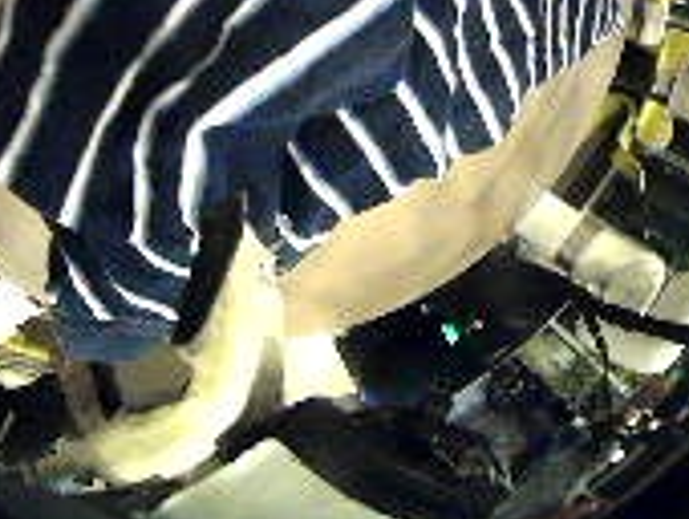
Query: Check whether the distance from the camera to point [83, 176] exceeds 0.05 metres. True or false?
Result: True.
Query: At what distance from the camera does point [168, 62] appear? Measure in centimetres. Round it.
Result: Approximately 7 centimetres.
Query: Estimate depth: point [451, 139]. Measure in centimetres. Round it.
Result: Approximately 18 centimetres.
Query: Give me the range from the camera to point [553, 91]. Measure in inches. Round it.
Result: Approximately 11 inches.
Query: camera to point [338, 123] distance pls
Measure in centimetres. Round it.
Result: Approximately 13 centimetres.
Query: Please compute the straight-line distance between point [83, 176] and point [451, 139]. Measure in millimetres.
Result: Approximately 185 millimetres.
